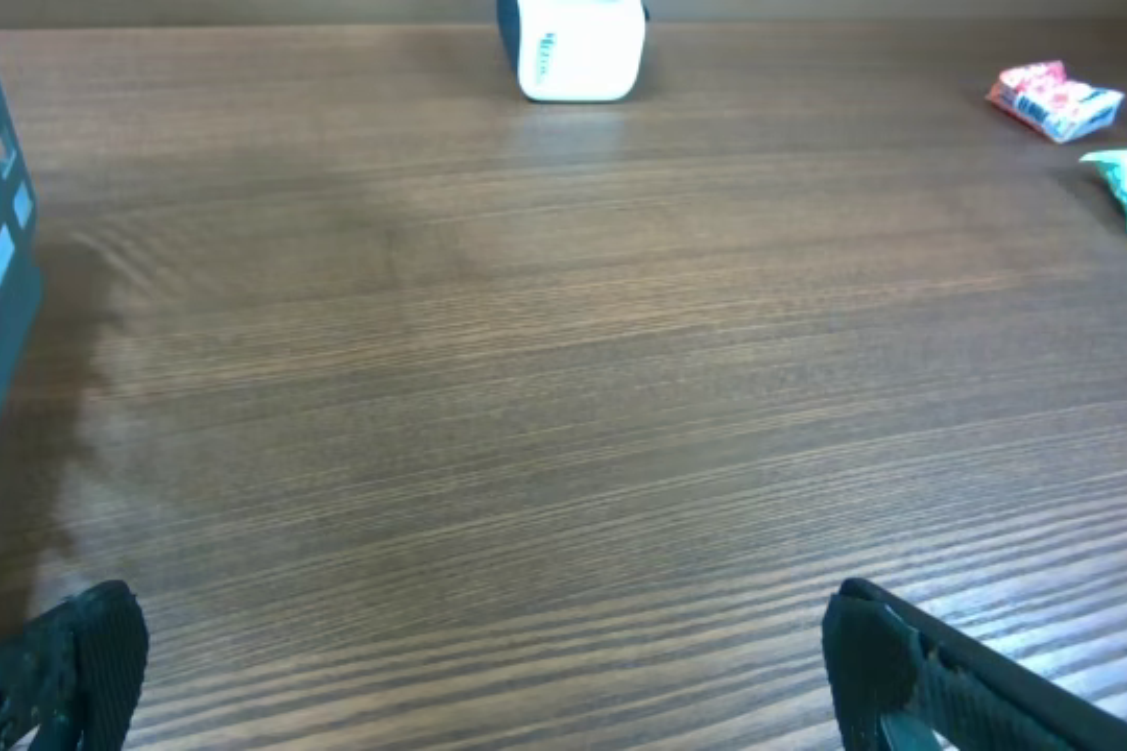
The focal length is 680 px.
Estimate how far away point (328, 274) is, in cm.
33.9
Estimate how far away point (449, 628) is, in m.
0.226
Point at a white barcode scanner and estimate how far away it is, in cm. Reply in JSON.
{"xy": [570, 38], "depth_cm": 45.5}
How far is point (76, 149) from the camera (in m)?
0.393
